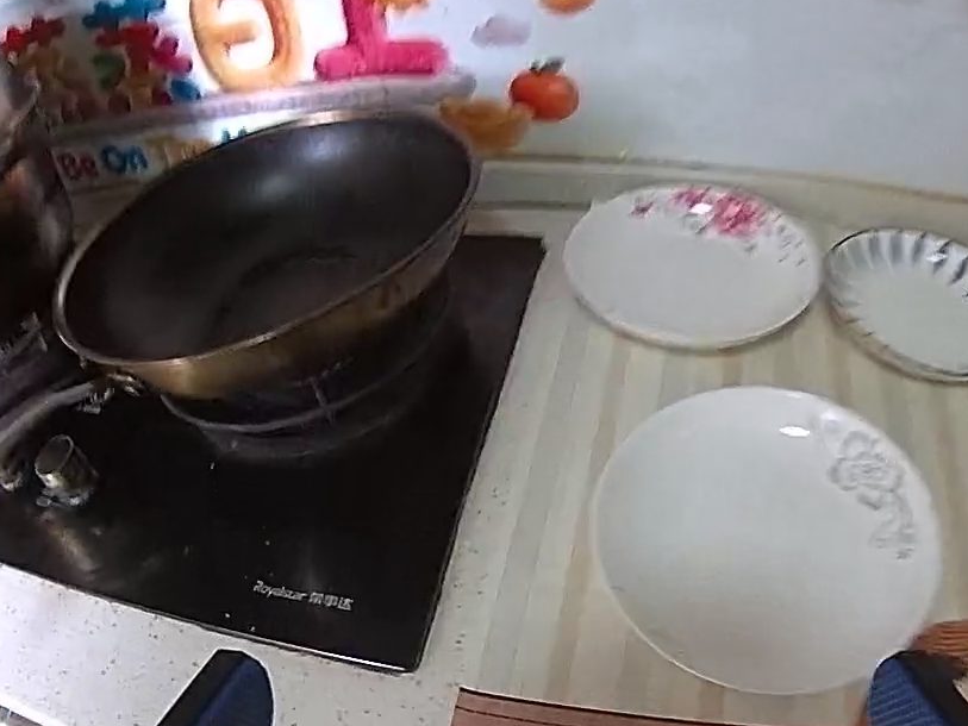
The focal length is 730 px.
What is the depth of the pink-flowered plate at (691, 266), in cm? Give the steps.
Real span ~ 22.6 cm
Edge pixels: (563, 268), (820, 268)
Span in the image = 820 - 563 = 257 px
Distance = focal length * real span / span in the image = 730 * 22.6 / 257 = 64.2 cm
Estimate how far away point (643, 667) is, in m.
0.41
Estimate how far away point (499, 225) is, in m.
0.69
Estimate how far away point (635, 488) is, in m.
0.47
